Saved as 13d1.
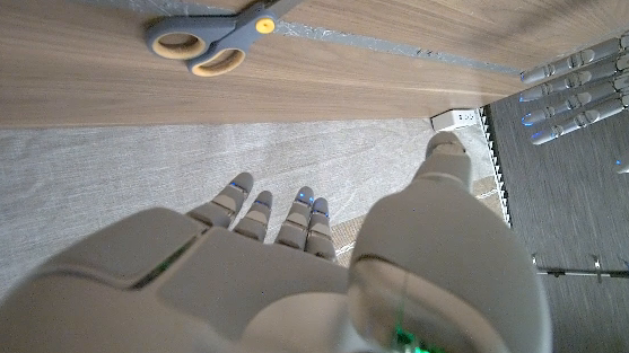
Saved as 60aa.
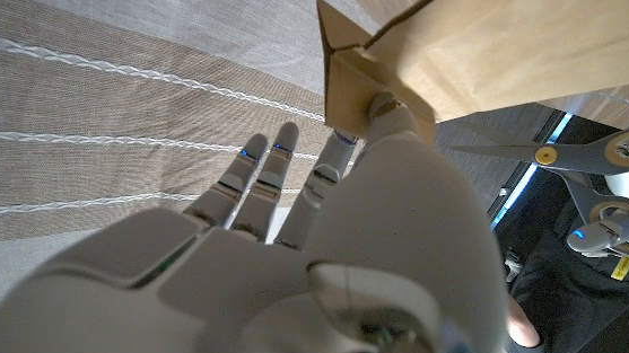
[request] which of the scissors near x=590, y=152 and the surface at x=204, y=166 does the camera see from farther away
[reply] the surface at x=204, y=166
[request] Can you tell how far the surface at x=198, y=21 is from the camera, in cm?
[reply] 43.0cm
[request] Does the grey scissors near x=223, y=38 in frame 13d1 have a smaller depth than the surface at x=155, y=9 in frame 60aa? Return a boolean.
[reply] true
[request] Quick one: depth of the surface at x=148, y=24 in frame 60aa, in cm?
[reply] 39.2cm
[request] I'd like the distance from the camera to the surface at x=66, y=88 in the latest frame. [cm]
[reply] 36.5cm
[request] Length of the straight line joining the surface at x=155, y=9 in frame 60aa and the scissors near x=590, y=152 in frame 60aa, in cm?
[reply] 55.6cm
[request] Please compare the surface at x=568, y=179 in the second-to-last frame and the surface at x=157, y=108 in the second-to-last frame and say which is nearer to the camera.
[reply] the surface at x=157, y=108 in the second-to-last frame
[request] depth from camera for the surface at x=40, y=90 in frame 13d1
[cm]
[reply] 27.0cm
